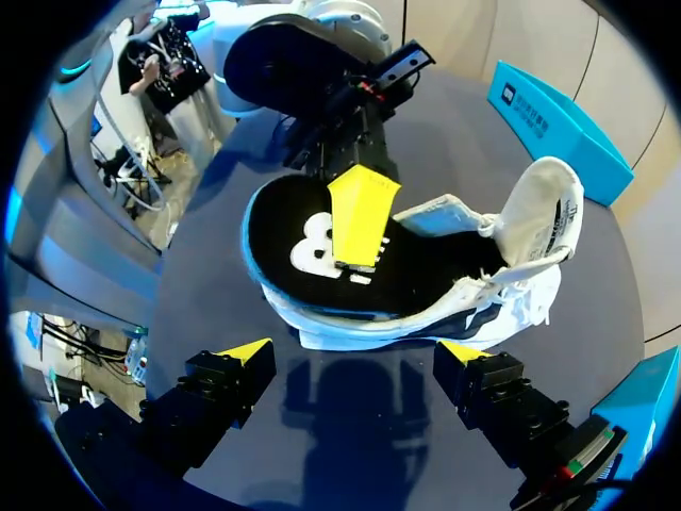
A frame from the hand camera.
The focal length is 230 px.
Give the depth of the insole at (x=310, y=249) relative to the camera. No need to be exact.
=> Close to 9 cm.
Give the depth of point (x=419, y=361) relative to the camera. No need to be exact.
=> Close to 19 cm.
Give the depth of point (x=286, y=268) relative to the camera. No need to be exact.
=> Close to 8 cm.
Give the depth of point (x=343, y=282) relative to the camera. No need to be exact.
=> Close to 10 cm.
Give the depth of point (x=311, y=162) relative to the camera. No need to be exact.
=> Close to 14 cm.
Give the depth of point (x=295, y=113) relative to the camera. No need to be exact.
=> Close to 12 cm.
